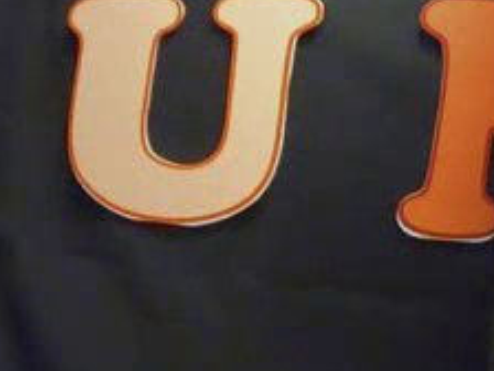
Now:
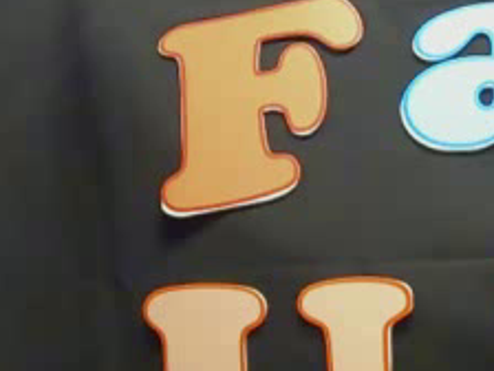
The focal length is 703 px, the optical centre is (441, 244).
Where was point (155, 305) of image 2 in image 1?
[80, 10]
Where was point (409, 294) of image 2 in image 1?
[320, 8]
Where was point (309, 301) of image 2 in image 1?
[225, 9]
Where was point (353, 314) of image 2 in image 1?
[264, 22]
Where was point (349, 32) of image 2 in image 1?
out of view
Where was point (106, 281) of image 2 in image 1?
out of view
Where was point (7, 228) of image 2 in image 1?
out of view
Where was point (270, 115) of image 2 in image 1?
out of view
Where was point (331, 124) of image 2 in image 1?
out of view
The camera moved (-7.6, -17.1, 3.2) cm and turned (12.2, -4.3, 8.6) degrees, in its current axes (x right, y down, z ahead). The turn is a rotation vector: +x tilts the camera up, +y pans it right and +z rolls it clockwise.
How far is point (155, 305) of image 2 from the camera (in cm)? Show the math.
In image 1: (80, 10)
Lens distortion: too large to triangulate
Depth by eye ≈ 79.7 cm
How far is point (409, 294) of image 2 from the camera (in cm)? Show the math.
In image 1: (320, 8)
Lens distortion: too large to triangulate
Depth by eye ≈ 77.6 cm
